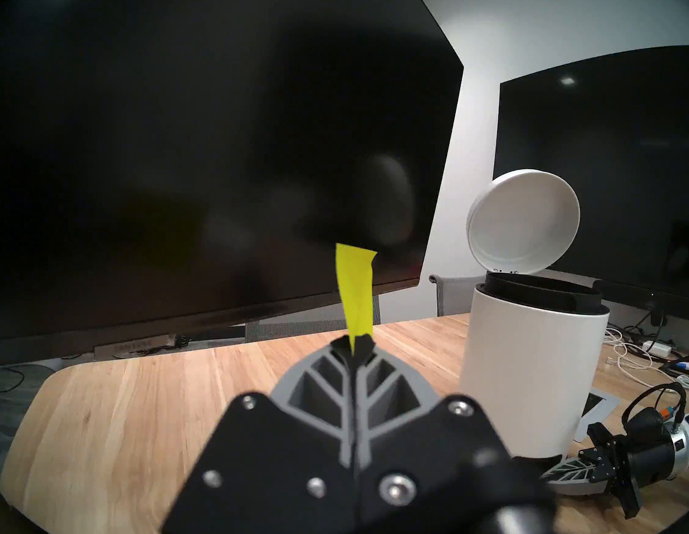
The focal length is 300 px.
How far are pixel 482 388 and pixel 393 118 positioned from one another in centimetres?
33.2

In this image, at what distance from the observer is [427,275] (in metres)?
2.056

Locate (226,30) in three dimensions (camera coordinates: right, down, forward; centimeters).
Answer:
(-7.1, -14.0, 15.5)

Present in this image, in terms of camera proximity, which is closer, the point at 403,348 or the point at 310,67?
the point at 310,67

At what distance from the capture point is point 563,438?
302mm

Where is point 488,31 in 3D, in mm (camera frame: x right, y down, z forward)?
(885, -1461, 1572)

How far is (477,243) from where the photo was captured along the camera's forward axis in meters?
0.470

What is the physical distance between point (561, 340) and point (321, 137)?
0.314 metres

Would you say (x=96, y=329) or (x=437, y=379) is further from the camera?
(x=437, y=379)

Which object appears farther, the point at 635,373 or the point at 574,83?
the point at 574,83

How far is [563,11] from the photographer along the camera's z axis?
1.135 meters

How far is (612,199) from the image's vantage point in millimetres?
988

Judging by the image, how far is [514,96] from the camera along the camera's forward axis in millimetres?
1339

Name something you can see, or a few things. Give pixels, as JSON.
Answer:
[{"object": "sticky note", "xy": [355, 290]}]

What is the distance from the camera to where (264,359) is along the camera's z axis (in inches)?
24.69

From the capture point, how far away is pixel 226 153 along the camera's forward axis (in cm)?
18.1

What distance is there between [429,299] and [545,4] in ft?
6.259

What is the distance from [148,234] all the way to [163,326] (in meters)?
0.058
